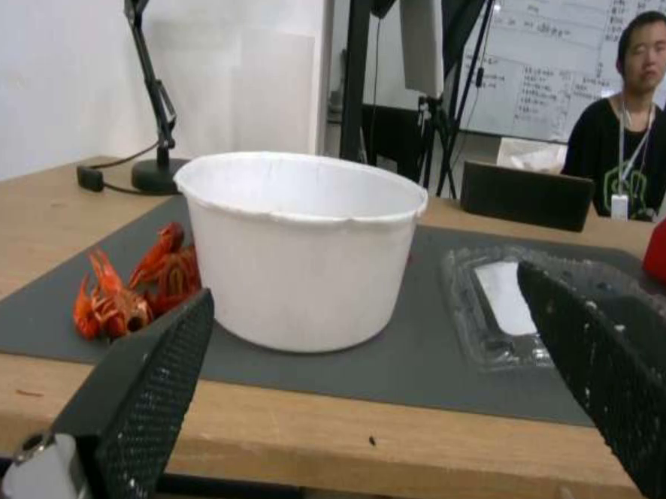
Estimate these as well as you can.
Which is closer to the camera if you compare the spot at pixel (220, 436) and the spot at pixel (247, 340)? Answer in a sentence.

The nearer one is the spot at pixel (220, 436).

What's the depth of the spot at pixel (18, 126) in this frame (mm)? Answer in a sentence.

I'd say 831 mm.

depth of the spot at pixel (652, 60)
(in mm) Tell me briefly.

1603 mm.

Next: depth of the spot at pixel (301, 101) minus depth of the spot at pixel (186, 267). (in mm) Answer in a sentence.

The gap is 432 mm.

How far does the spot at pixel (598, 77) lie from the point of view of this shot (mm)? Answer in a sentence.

It's roughly 2424 mm from the lens.

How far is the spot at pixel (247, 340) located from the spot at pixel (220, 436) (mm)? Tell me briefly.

Estimated: 78 mm.

